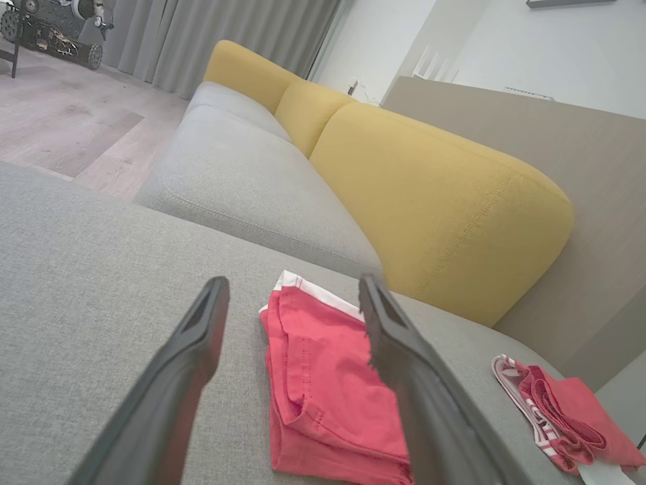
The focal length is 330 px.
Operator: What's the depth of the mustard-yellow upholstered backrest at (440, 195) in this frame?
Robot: Close to 0.806 m.
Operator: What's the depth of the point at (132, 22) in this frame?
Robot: Close to 2.929 m.
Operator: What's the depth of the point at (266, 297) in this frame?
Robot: Close to 0.354 m.
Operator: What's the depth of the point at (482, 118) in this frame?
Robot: Close to 1.234 m.
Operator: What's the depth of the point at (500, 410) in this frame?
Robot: Close to 0.392 m.
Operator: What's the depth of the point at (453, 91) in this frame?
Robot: Close to 1.424 m.
